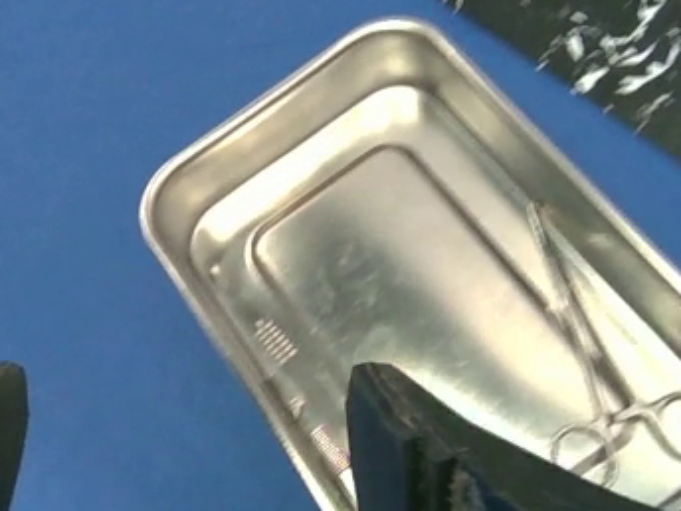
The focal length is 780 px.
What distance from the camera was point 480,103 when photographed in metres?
0.36

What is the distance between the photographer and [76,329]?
37.6 centimetres

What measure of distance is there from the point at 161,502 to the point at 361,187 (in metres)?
0.17

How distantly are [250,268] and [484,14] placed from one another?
177 millimetres

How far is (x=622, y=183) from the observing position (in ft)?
1.20

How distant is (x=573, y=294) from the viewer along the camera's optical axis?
0.35 meters

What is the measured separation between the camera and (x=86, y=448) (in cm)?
35.3

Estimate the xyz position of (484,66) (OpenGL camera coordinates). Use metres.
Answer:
(0.068, 0.092, -0.397)

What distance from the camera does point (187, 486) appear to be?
1.119 ft

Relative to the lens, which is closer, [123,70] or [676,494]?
[676,494]

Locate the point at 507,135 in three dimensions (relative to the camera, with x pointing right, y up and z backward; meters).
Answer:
(0.072, 0.052, -0.360)

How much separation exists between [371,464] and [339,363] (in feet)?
0.75

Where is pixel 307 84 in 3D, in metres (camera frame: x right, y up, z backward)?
(-0.016, 0.079, -0.364)

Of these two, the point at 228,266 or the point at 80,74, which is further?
the point at 80,74

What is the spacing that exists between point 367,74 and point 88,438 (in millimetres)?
220

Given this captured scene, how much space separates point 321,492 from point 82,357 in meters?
0.15

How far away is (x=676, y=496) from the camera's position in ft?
1.04

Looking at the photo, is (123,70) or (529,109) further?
(123,70)

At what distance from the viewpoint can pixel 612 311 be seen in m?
0.35

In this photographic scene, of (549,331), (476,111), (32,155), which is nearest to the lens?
(549,331)

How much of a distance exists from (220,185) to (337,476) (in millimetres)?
148

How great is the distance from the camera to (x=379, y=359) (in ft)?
1.16

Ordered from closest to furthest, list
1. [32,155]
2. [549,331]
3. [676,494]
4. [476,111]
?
[676,494], [549,331], [476,111], [32,155]
